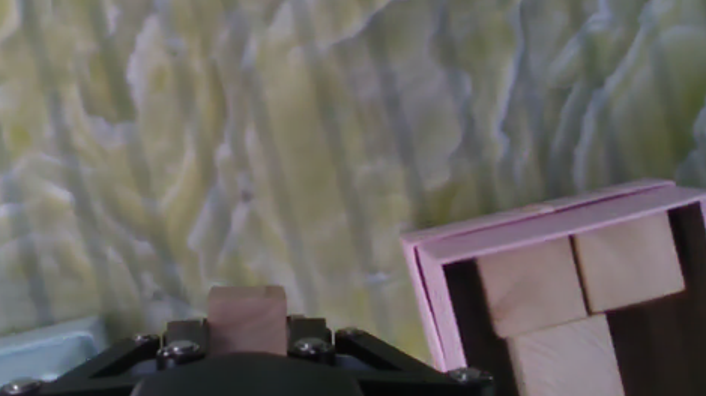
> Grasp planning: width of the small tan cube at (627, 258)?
Probably around 0.049 m.
